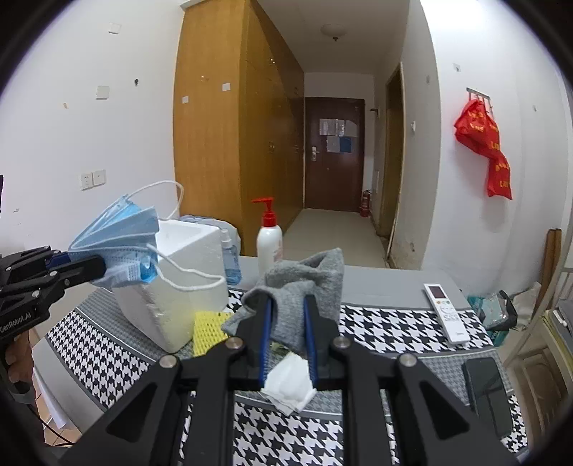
Checking: how far is the pump bottle near (269, 247) from the houndstooth cloth near (376, 323) in centimetres? Answer in a sentence.
The pump bottle near (269, 247) and the houndstooth cloth near (376, 323) are 24.5 cm apart.
If you measured from the camera, would the small blue bottle near (230, 262) or the spot at (298, 348) be closer? Answer in a sentence.
Between the small blue bottle near (230, 262) and the spot at (298, 348), the one closer to the camera is the spot at (298, 348).
Could you tell me how far apart the white remote near (446, 312) and the small blue bottle near (230, 262) really are in centimetres? Answer in a sentence.
A string stretched from the white remote near (446, 312) to the small blue bottle near (230, 262) would measure 47.1 cm.
Given 20 cm, is the white remote near (446, 312) nearer the camera than that? (yes/no)
No
I need the actual distance from the grey sock near (304, 283) to the spot at (115, 157), not the on-screen one. Answer in centimetres. Answer in a sentence.
The distance of the grey sock near (304, 283) from the spot at (115, 157) is about 143.4 cm.
